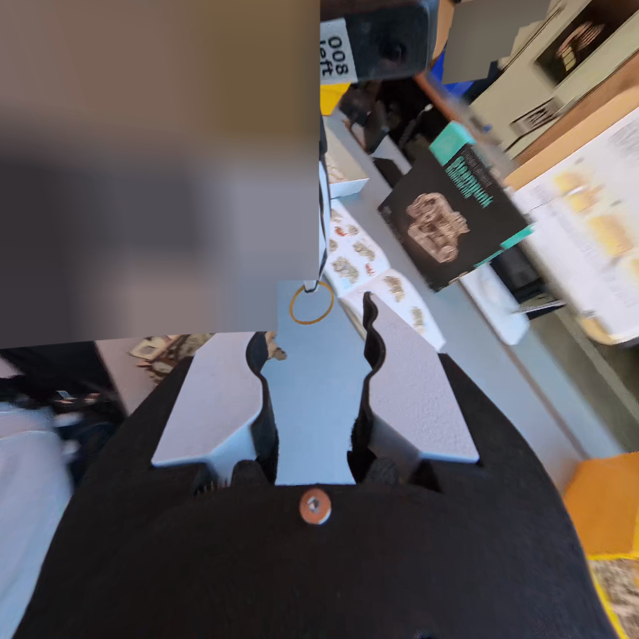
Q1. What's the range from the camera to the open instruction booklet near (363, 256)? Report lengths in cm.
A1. Somewhere near 41.5cm.

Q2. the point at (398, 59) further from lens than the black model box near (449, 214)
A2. no

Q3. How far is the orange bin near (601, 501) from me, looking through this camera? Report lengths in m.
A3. Roughly 0.365m from the viewpoint.

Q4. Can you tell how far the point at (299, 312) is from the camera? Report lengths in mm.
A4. Approximately 318mm.

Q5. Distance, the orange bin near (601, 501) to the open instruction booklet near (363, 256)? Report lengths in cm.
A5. The distance is about 47.2cm.

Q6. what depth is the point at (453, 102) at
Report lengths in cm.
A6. It's about 162.5cm away.

